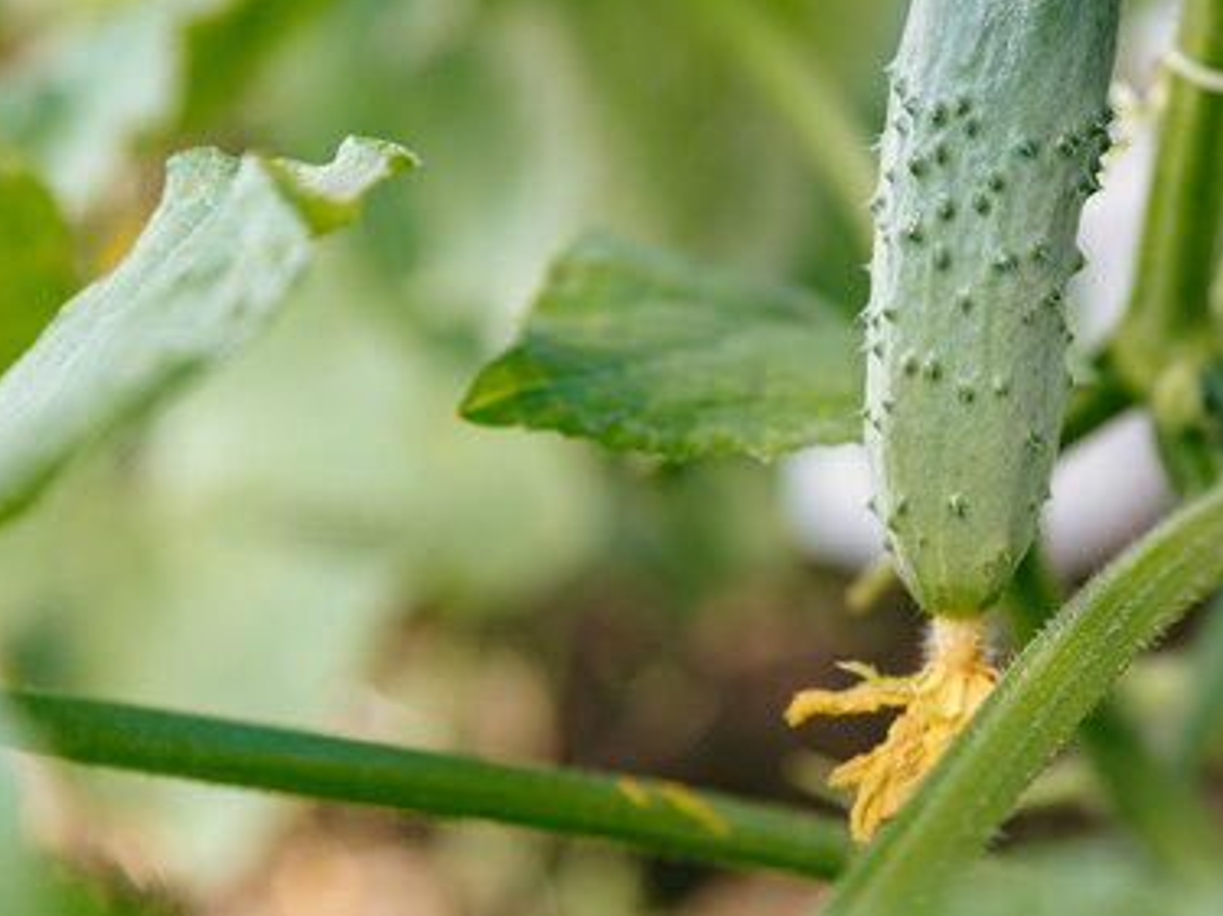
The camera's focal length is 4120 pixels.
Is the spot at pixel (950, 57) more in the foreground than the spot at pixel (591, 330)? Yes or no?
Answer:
Yes
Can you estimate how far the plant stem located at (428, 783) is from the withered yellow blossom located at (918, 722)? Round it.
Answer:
0.07 meters or so.
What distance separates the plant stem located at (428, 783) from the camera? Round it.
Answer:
Approximately 0.54 meters.
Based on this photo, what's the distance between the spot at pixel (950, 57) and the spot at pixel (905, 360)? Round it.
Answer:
They're about 0.04 meters apart.
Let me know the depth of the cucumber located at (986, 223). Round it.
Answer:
Estimated at 0.49 meters.
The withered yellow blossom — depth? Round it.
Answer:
0.51 meters from the camera.
